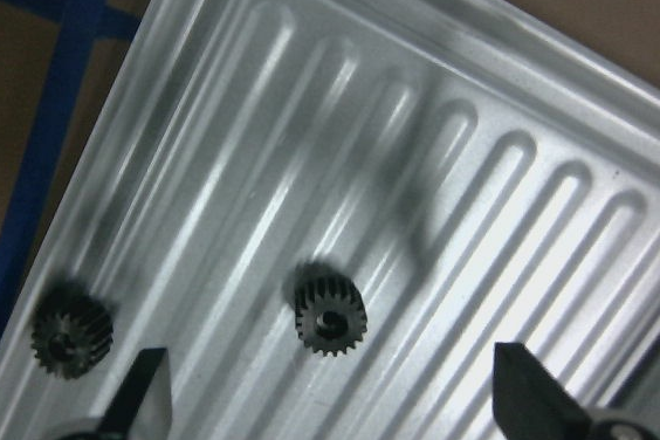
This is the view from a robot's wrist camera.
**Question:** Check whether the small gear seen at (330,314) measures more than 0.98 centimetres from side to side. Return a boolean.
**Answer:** true

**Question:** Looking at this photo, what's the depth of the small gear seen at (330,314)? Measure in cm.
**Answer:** about 16.4 centimetres

